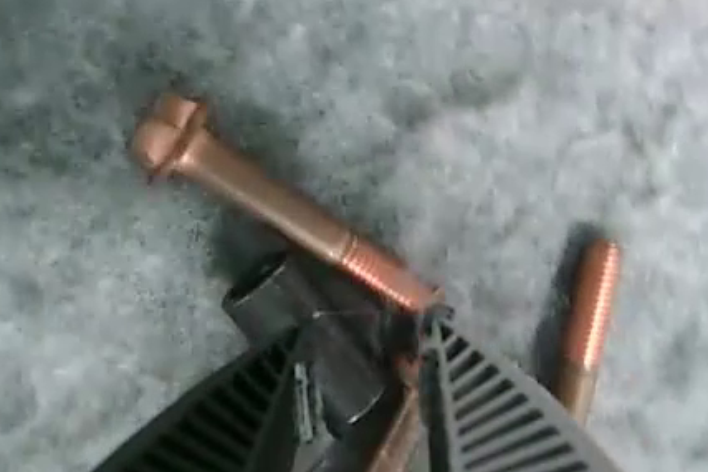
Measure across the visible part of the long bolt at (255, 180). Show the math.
Real span ≈ 5.8 cm
Endpoints: (143, 120), (399, 258)
Apparent span = sqrt((399 - 143)^2 + (258 - 120)^2) = 291 px
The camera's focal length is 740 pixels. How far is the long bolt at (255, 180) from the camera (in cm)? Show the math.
Depth = focal length * real span / apparent span = 740 * 5.8 / 291 = 14.7 cm
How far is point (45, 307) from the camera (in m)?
0.145
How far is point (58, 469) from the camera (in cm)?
14.9
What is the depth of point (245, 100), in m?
0.149
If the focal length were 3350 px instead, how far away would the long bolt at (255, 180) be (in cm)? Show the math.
Depth = focal length * real span / apparent span = 3350 * 5.8 / 291 = 66.8 cm
